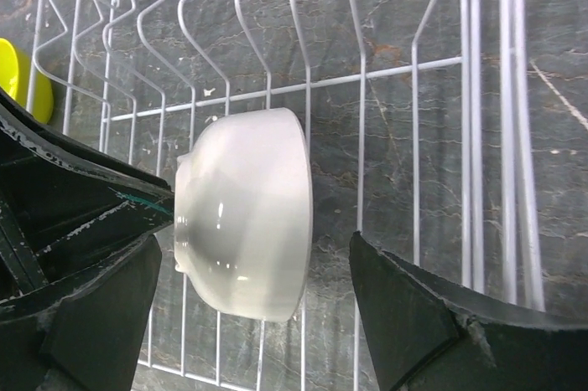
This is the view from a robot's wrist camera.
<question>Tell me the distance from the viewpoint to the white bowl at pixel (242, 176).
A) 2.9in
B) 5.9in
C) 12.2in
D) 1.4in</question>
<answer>B) 5.9in</answer>
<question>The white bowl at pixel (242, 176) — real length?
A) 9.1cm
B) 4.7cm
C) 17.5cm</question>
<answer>A) 9.1cm</answer>
